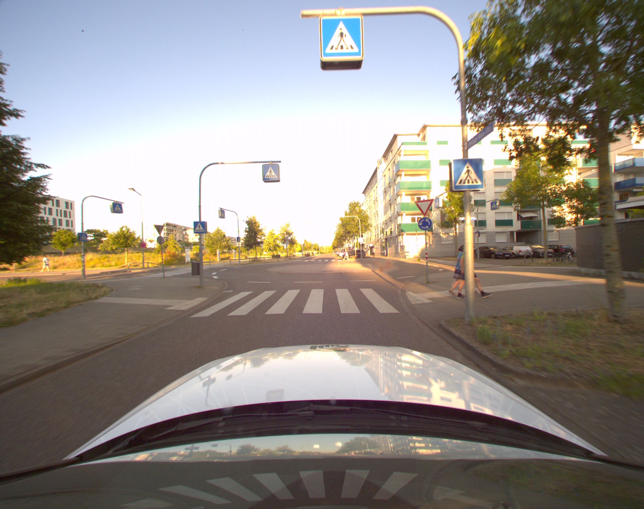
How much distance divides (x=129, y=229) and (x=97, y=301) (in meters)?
29.5

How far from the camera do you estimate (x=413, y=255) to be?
32978 mm

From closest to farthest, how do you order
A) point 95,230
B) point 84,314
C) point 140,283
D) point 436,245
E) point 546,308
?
1. point 546,308
2. point 84,314
3. point 140,283
4. point 436,245
5. point 95,230

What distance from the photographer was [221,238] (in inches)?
1892

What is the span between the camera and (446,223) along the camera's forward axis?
3327cm

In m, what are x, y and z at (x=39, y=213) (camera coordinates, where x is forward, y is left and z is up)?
(8.37, 9.96, 1.35)

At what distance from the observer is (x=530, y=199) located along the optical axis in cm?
1871

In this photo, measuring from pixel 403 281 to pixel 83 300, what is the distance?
12325 mm

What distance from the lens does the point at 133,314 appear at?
655 centimetres

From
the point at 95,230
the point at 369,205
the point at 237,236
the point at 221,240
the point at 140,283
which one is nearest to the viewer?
the point at 140,283

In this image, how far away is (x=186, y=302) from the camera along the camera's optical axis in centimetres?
828

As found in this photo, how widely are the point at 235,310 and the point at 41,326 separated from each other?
401 cm

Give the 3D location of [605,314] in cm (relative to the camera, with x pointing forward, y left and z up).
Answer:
(398, -461, -99)

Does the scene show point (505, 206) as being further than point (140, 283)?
Yes

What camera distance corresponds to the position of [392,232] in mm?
38973

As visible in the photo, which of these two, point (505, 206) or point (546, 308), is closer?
point (546, 308)

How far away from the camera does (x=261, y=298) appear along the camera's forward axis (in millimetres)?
8469

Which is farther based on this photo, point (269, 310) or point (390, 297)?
point (390, 297)

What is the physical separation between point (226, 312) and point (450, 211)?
86.8 ft

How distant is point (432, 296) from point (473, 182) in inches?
172

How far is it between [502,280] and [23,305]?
53.1 feet

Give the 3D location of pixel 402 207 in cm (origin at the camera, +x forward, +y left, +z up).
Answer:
(3242, -1019, 609)

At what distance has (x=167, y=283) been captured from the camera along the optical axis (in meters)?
13.4
